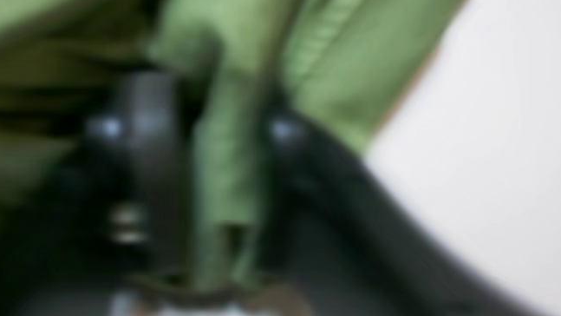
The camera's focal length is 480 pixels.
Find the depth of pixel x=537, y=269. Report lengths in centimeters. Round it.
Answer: It's about 12 cm away.
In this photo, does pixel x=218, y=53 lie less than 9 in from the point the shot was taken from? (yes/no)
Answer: Yes
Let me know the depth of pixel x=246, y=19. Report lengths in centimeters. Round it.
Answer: Maybe 9 cm.
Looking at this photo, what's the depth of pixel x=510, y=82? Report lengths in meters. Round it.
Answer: About 0.12 m.
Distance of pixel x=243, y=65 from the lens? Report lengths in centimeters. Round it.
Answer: Its depth is about 9 cm.
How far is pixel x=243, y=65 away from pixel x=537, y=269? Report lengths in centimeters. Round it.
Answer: Around 8 cm.
